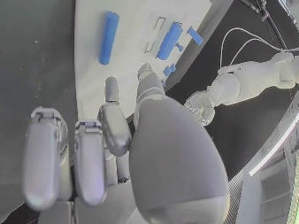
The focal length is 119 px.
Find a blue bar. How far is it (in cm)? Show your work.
Pixel: (109, 37)
Endpoints: (105, 65), (112, 12)
Span in pixels = sqrt((112 - 105)^2 + (65 - 12)^2) = 53 px
Real span ≈ 5.0 cm
Depth = focal length * real span / span in pixels = 119 * 5.0 / 53 = 11.2 cm
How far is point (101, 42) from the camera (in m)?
0.129
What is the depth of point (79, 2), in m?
0.078
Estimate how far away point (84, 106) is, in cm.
18.9
